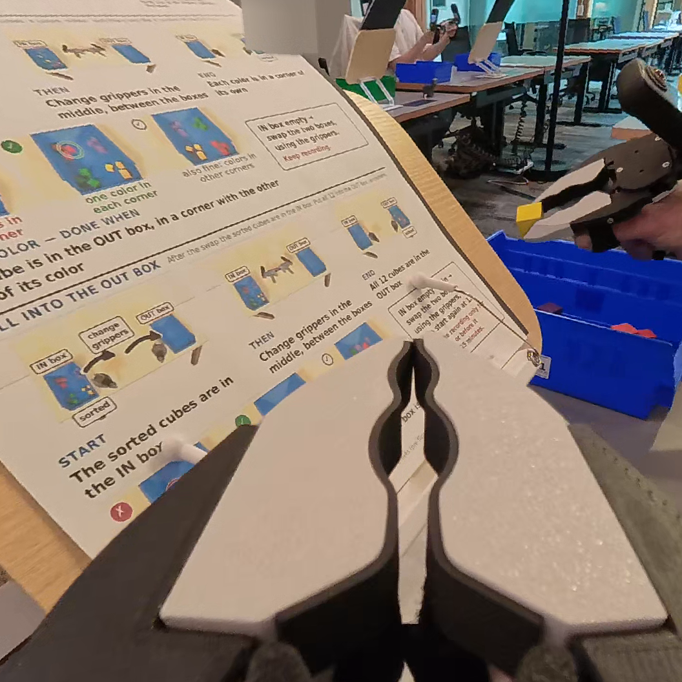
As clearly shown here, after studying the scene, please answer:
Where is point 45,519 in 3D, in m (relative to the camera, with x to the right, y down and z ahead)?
(-0.094, 0.059, 0.180)

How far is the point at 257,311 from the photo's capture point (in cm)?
25.6

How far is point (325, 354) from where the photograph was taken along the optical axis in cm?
26.4

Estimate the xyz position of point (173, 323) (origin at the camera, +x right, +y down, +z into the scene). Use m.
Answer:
(-0.068, -0.006, 0.232)

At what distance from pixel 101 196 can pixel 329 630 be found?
0.225 meters

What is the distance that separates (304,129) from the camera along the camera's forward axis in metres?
0.334

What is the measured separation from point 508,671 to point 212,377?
0.183 meters

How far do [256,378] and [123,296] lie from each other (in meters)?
0.062

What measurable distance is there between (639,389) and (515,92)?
12.490 ft

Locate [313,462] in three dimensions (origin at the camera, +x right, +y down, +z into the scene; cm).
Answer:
(-0.4, 2.0, 8.6)

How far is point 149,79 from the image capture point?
0.975 ft

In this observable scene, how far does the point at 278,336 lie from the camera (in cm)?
25.6

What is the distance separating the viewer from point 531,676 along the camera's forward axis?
0.170ft

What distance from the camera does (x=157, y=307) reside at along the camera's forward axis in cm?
23.2

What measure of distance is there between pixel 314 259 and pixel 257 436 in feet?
0.673

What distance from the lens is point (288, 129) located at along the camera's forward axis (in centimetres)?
32.6

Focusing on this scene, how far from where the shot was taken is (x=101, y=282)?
0.738 ft
